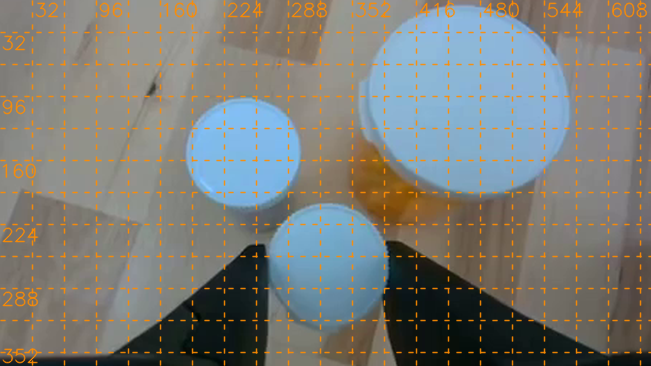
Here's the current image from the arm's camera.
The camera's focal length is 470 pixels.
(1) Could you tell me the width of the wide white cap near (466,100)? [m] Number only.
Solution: 0.044
